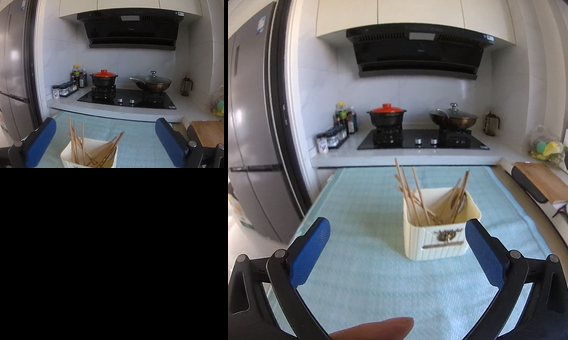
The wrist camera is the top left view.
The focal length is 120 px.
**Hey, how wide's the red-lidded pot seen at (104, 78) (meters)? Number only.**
0.201

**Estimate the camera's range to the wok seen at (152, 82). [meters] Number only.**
0.828

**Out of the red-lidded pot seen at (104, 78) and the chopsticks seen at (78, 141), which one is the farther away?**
red-lidded pot

